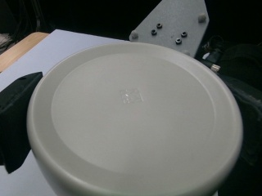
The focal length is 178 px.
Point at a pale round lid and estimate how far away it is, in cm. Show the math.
Pixel: (133, 119)
Endpoints: (28, 119), (241, 119)
Apparent span = 241 - 28 = 213 px
True span ≈ 8.3 cm
Depth = focal length · true span / apparent span = 178 · 8.3 / 213 = 6.9 cm
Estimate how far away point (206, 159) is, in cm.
5.9
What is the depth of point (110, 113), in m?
0.072
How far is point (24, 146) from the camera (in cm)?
7.9
